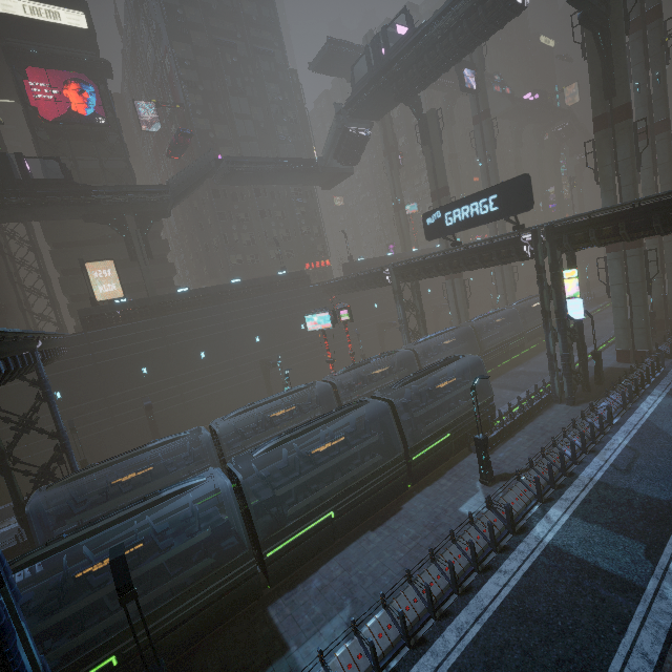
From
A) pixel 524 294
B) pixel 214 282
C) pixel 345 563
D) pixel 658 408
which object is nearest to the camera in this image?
pixel 345 563

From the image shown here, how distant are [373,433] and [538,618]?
9.35m

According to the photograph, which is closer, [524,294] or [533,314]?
[533,314]

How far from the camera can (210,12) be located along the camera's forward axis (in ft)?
153

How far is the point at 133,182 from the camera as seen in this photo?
3953cm

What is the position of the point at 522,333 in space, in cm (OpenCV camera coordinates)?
(2023, -28, 3647)

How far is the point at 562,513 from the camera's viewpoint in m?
13.9

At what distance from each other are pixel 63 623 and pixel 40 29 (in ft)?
181

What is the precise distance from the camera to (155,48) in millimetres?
47156

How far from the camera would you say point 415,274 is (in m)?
30.3

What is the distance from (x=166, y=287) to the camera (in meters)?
44.0

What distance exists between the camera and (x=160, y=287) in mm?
43562

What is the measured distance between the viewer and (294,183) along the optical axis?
46.4 meters

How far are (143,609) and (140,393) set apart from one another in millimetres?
23929

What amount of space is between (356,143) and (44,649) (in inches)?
1806

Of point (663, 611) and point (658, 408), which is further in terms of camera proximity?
point (658, 408)

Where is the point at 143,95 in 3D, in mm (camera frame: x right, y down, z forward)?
(-33940, -42449, 59188)

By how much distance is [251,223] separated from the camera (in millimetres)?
49625

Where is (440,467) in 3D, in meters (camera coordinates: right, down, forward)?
(6.37, 8.04, 20.50)

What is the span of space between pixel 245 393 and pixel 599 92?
1584 inches

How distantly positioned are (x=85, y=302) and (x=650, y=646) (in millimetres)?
48560

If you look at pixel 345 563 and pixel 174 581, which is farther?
pixel 345 563

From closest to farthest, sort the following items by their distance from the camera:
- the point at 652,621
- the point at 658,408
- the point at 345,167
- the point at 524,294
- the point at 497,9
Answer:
the point at 652,621 < the point at 658,408 < the point at 497,9 < the point at 345,167 < the point at 524,294
